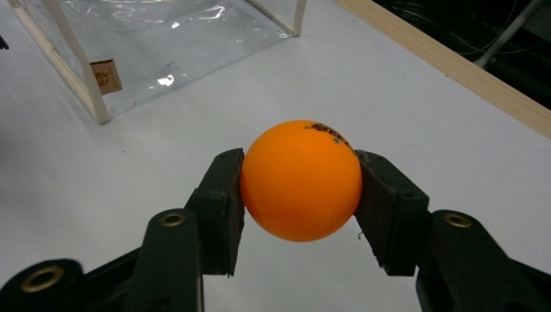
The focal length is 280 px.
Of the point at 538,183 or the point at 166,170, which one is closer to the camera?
the point at 166,170

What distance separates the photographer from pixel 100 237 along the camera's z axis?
200 mm

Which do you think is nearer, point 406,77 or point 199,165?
point 199,165

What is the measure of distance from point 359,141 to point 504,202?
0.143 m

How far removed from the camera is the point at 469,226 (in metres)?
0.062

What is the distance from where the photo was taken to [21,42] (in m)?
0.291

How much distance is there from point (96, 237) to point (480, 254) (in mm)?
224

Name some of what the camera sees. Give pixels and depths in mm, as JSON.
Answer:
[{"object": "ball", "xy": [299, 180], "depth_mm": 67}]

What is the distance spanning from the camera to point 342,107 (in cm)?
29.8

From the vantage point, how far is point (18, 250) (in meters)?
0.189

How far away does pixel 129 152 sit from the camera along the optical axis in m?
0.239

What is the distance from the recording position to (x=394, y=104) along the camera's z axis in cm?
31.1

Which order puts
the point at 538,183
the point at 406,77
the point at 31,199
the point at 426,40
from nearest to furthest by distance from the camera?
the point at 31,199 < the point at 538,183 < the point at 406,77 < the point at 426,40

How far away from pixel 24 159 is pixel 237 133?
17.2 centimetres

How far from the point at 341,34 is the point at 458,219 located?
355mm

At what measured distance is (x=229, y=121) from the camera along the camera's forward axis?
27.0cm

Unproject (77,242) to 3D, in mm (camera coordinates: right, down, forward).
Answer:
(-138, 61, 196)

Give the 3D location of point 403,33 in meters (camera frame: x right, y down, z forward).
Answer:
(0.197, -0.187, 0.429)
